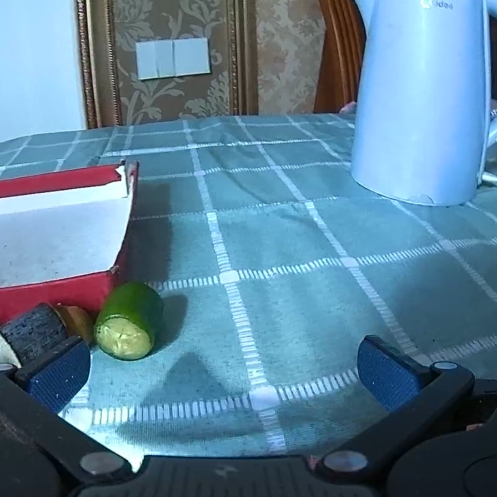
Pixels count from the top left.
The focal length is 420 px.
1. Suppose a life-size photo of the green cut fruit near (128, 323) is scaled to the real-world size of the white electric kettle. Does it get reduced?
no
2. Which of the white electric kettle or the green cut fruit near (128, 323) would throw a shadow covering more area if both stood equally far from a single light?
the white electric kettle
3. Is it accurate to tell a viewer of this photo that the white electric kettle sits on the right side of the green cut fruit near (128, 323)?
yes
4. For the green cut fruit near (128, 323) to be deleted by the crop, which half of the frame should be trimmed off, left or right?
left
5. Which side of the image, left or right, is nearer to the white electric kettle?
right
